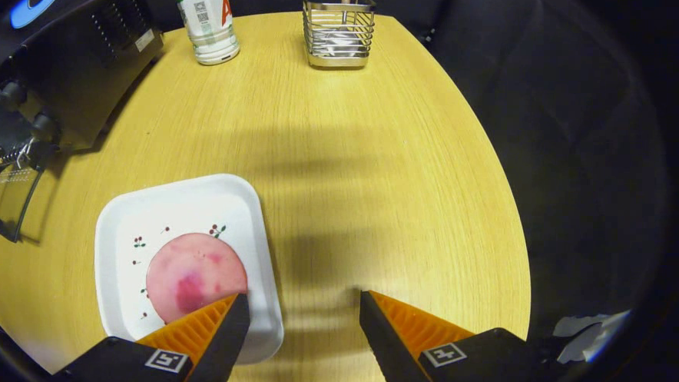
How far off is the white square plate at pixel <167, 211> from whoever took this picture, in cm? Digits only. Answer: 17.5
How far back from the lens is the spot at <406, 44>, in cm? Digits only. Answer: 32.4
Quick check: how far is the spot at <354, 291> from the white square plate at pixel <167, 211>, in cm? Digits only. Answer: 16.8
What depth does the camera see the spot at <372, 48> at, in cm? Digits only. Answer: 30.8
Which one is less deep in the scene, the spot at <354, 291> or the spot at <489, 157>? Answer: spot at <354, 291>
